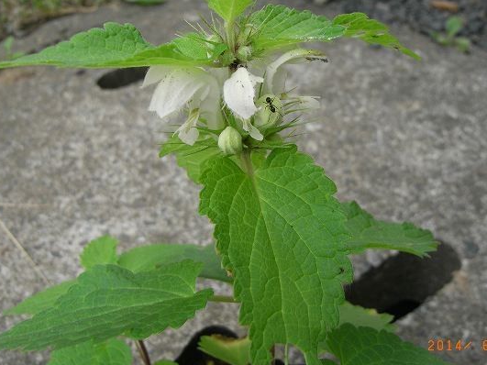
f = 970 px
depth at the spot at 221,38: 28.3 cm
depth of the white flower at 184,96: 27.6 cm
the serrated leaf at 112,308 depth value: 29.0 cm
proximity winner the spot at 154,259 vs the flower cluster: the flower cluster
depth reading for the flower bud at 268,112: 28.2 cm
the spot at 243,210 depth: 28.1 cm
